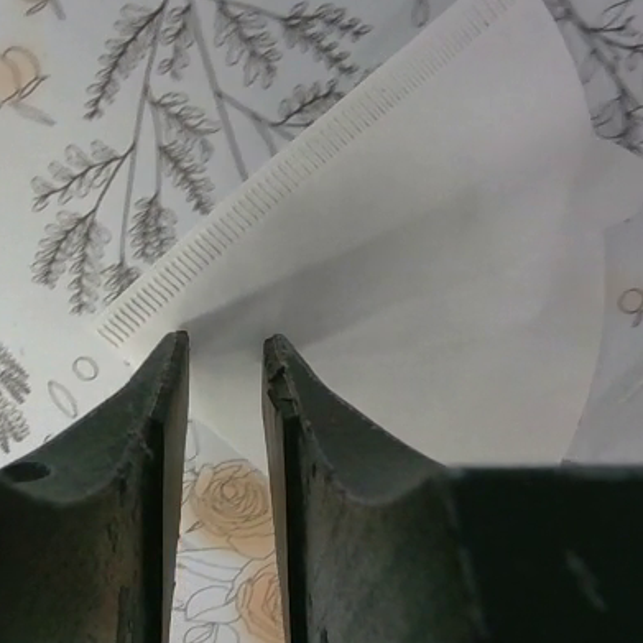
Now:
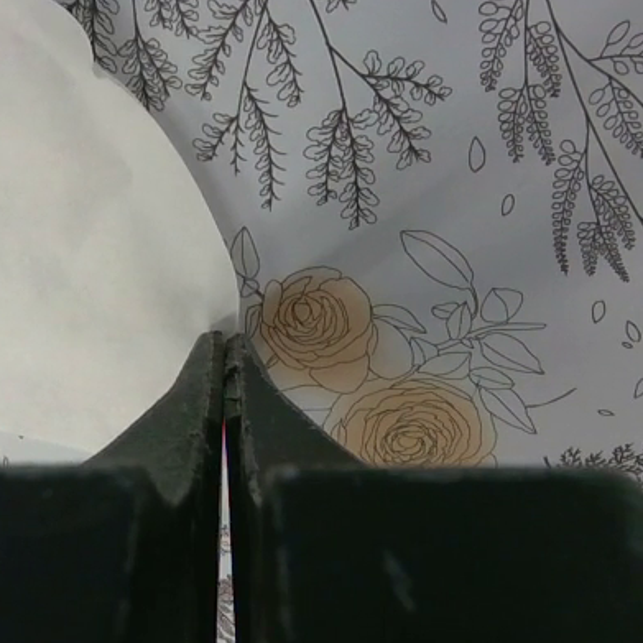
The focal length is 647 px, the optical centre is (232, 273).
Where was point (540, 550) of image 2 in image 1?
on the gripper
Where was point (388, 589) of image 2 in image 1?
on the gripper
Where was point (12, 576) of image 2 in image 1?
on the gripper
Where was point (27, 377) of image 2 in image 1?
out of view
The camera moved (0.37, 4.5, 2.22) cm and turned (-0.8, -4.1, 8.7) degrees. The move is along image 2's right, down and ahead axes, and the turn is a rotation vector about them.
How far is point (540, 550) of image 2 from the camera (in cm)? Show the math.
Match in image 1: it moves with the camera, so can't triangulate
Depth ≈ 3.1 cm
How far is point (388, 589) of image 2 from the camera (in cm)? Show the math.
Match in image 1: it moves with the camera, so can't triangulate
Depth ≈ 3.0 cm
